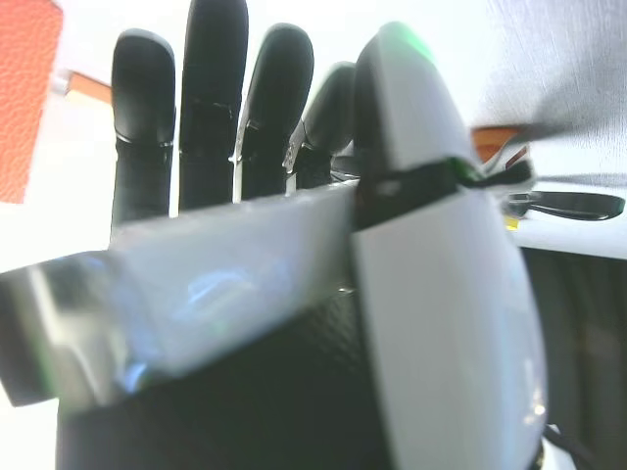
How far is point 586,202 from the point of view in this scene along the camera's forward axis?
22.1cm

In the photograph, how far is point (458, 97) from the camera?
166mm

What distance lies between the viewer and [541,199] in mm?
243
